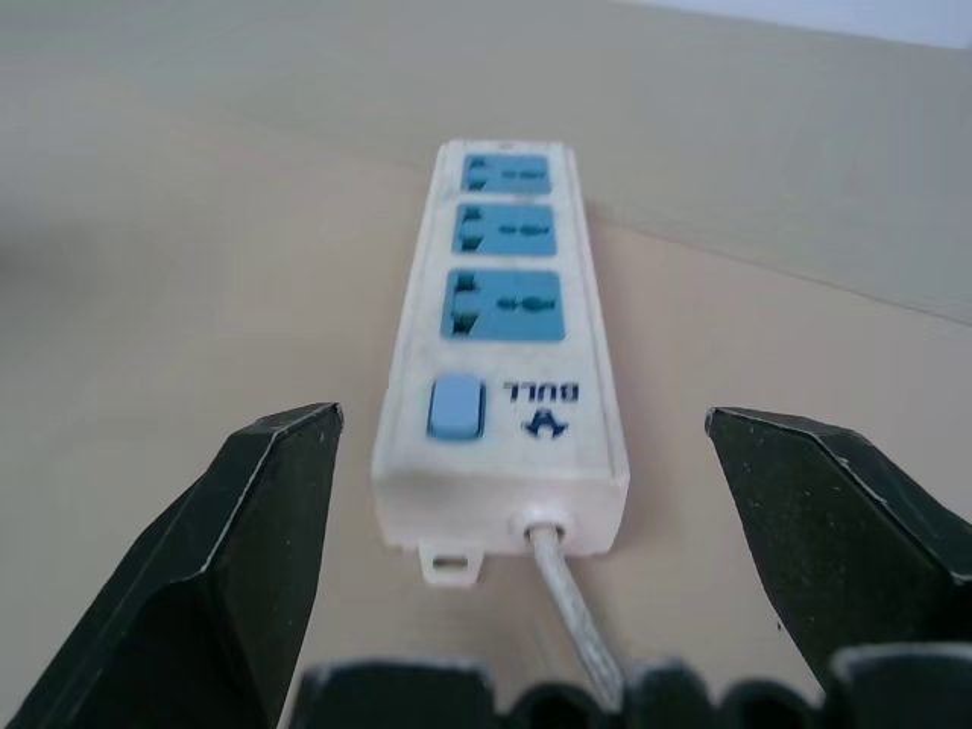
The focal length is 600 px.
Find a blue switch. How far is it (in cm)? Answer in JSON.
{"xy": [457, 394], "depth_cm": 15.0}
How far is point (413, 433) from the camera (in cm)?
14.4
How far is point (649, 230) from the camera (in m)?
0.274
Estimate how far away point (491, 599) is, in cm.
15.9
